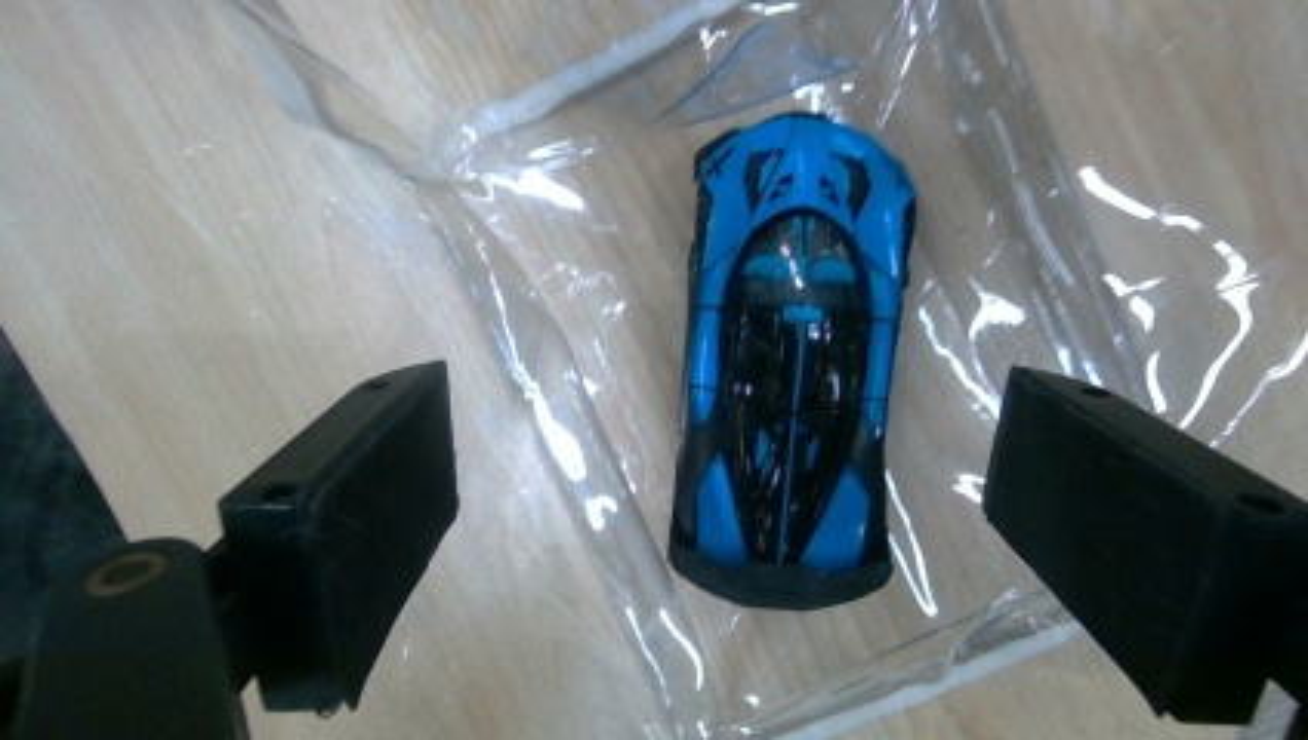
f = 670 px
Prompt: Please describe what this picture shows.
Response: A blue and black toy car rests with clear, shiny plastic on a light wood-grain surface, between two black gripper jaws.

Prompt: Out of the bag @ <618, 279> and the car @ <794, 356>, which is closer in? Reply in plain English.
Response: Looking at the bag @ <618, 279> and the car @ <794, 356>, the camera sits closer to the car.

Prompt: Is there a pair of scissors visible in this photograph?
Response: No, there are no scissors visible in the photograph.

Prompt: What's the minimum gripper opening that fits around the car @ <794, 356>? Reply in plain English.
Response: The width of the car @ <794, 356> is 63 mm.

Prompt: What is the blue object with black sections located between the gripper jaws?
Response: A toy car

